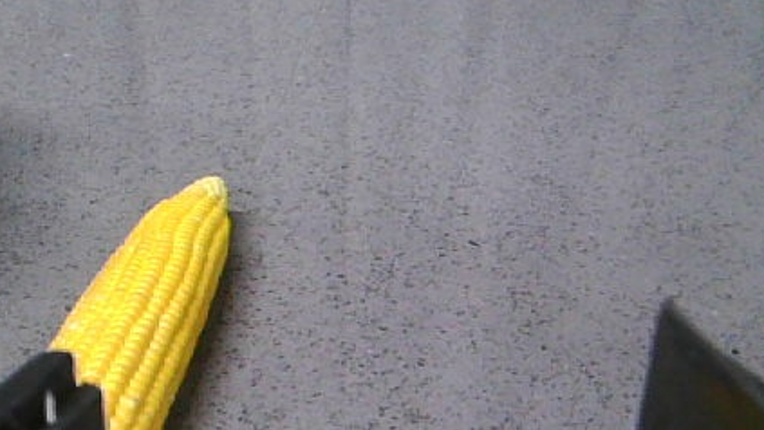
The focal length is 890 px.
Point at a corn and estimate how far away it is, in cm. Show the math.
Position in the image: (149, 320)
Edge pixels: (76, 306), (192, 355)
Size in the image = sqrt((192 - 76)^2 + (355 - 306)^2) = 126 px
True size ≈ 4.8 cm
Distance from the camera = focal length * true size / size in the image = 890 * 4.8 / 126 = 33.9 cm
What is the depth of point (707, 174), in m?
0.509
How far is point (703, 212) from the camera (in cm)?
47.9
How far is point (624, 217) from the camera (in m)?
0.471
